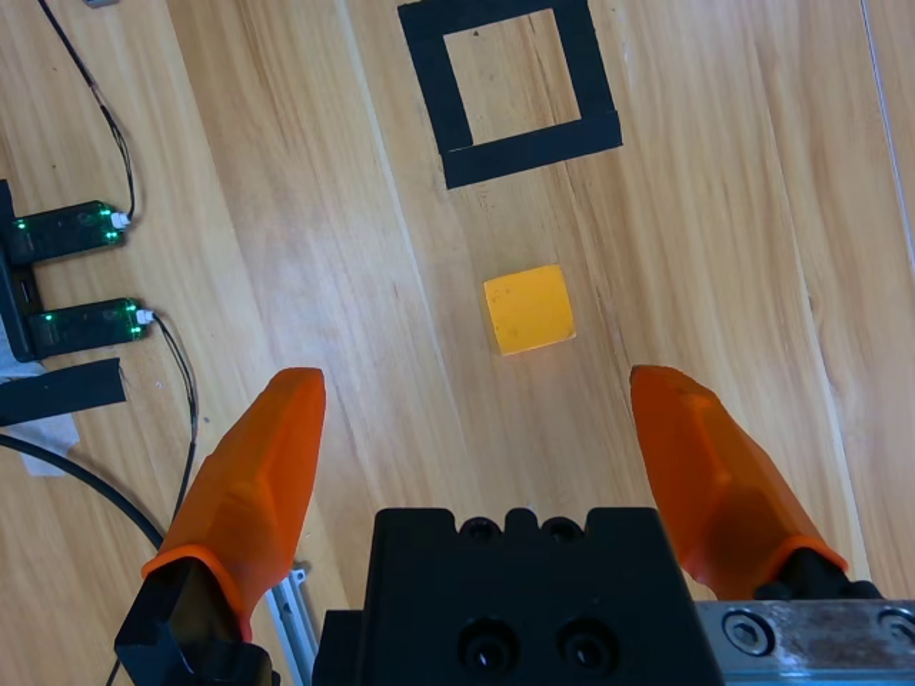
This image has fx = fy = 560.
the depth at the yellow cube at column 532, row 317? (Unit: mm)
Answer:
~279 mm
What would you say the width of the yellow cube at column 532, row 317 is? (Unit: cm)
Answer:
~3.8 cm
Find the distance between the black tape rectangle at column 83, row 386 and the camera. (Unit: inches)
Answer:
~12.1 in
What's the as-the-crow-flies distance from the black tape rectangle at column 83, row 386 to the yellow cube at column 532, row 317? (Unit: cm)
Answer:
~24.9 cm
